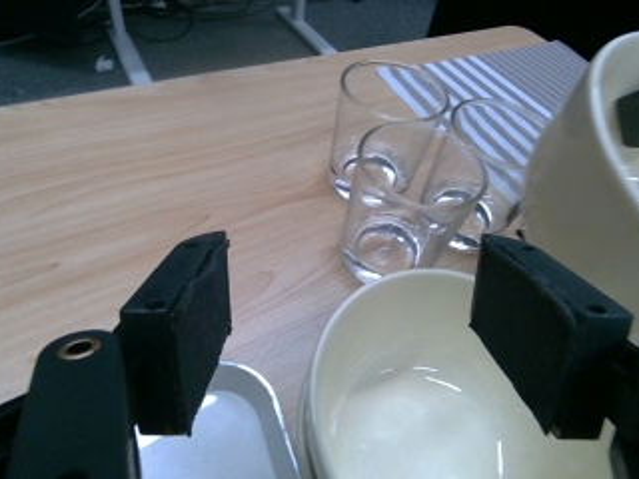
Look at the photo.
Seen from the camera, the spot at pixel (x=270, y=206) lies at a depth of 0.318 m.
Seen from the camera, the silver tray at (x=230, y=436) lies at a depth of 0.207 m.
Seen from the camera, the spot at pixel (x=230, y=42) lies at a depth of 1.719 m.
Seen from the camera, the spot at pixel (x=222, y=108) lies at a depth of 0.385 m.
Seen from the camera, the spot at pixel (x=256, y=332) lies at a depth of 0.252 m.
